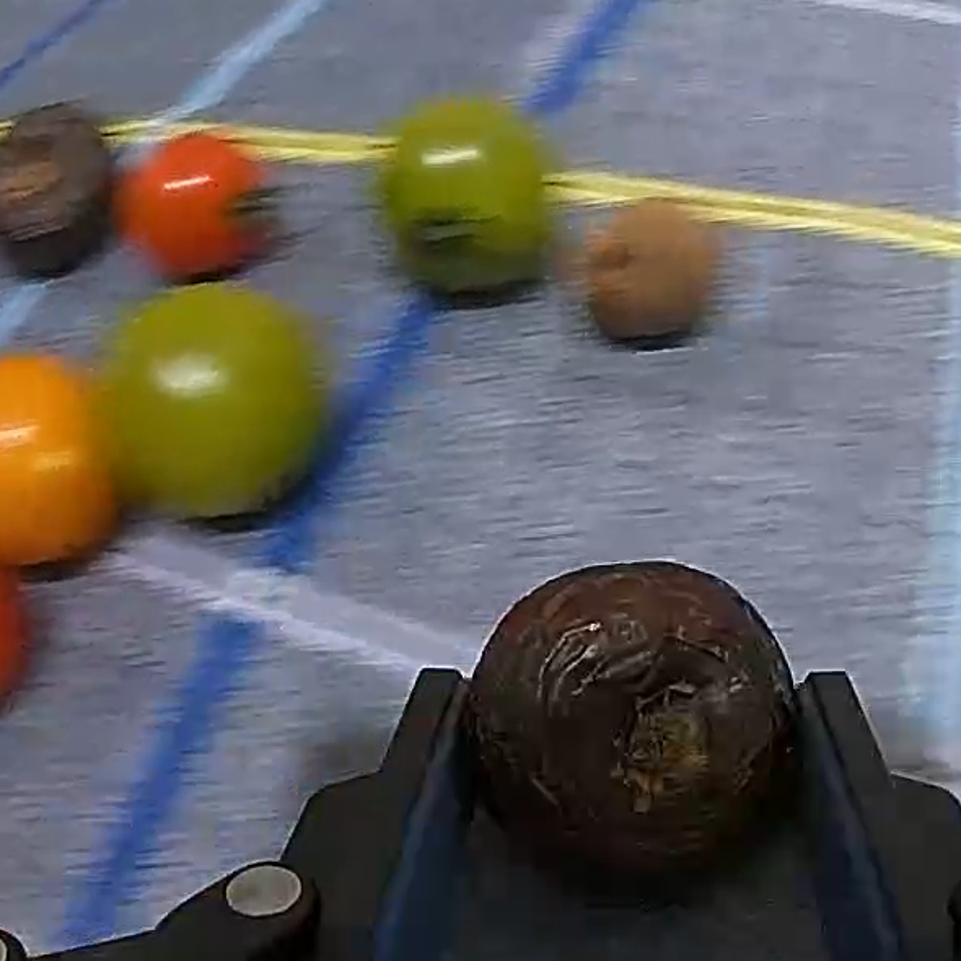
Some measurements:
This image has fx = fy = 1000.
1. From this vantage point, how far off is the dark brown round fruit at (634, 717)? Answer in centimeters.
10.3 cm
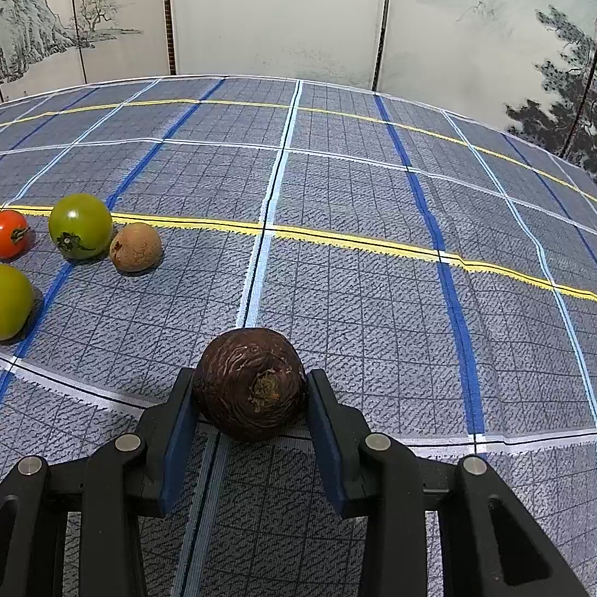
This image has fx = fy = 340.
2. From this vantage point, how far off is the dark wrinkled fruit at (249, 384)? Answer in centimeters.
10.2 cm
